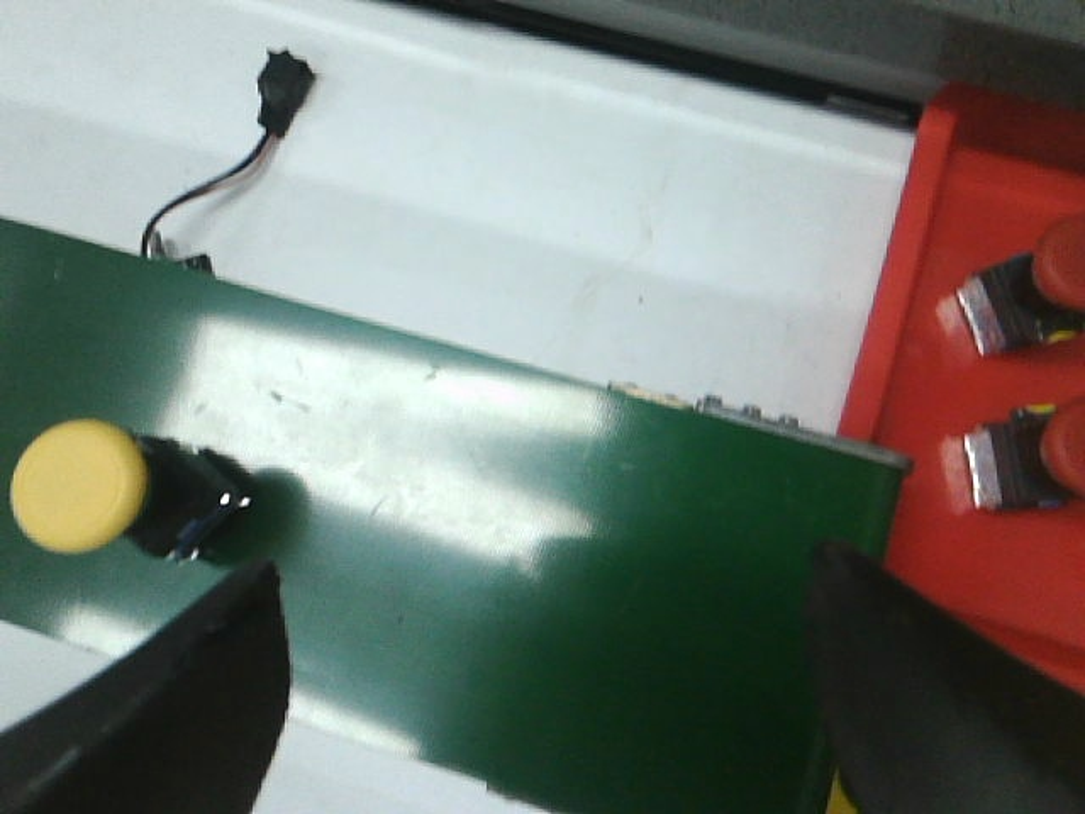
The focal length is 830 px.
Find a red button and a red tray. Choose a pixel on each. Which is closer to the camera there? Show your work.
Red button: at (1048, 278), depth ≈ 30.4 cm
Red tray: at (995, 170), depth ≈ 38.6 cm
Compare the depths: 30.4 < 38.6
Closer to the camera: red button
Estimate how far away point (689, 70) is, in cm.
40.9
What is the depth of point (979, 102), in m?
0.353
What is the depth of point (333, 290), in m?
0.391
